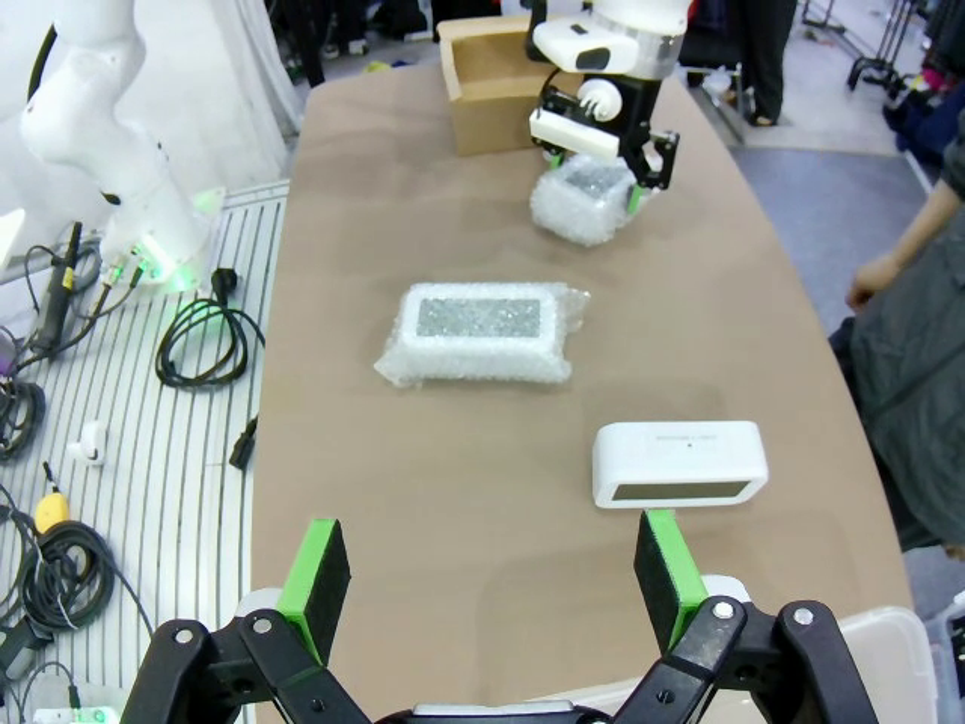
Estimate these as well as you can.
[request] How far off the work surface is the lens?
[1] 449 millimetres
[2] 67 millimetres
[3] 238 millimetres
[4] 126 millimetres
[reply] 1
